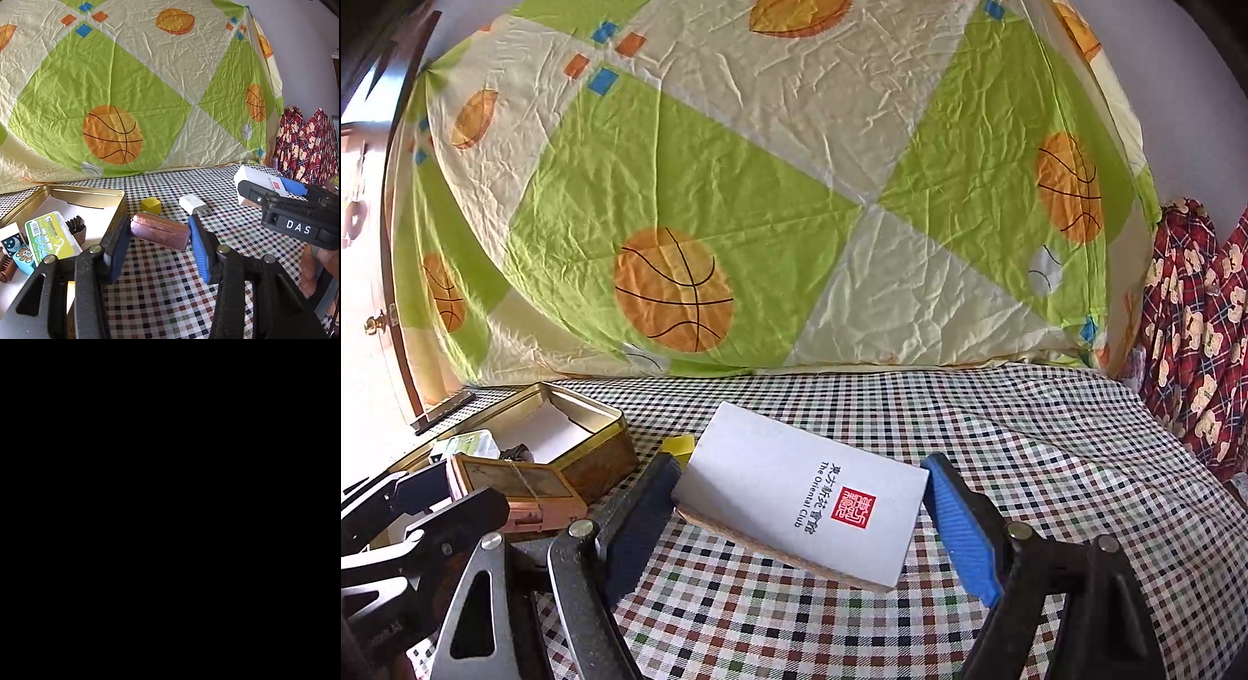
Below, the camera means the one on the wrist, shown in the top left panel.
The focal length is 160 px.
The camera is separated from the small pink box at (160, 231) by ten centimetres.
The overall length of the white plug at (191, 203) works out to six centimetres.
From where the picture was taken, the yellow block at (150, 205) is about twenty-nine centimetres away.
